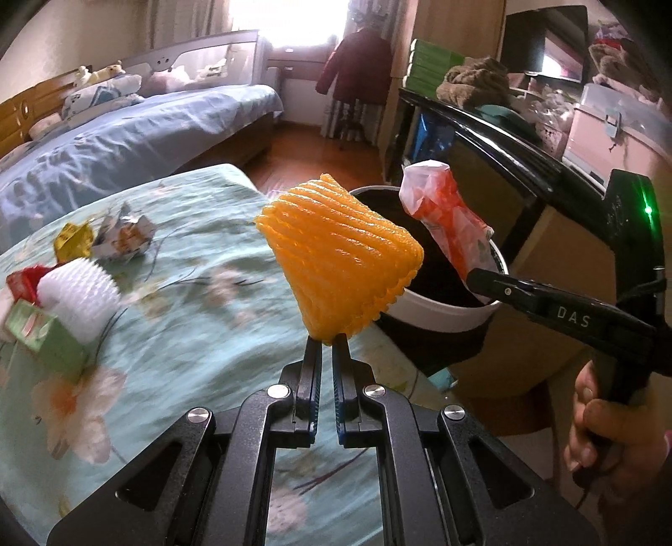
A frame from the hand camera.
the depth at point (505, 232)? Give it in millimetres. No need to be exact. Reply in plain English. It's roughly 317 millimeters from the lens.
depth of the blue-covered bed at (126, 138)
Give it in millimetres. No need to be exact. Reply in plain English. It's about 469 millimeters away.
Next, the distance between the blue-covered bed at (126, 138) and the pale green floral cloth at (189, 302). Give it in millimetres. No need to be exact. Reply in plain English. ~638 millimeters
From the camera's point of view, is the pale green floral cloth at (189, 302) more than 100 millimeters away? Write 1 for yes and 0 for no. 1
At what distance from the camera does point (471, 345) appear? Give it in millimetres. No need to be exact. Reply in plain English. 214 millimeters or so.
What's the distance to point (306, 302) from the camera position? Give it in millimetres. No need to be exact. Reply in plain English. 107 millimeters, roughly.
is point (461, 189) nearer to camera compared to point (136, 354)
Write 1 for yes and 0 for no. 0
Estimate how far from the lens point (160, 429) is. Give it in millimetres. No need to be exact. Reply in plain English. Approximately 116 millimeters.
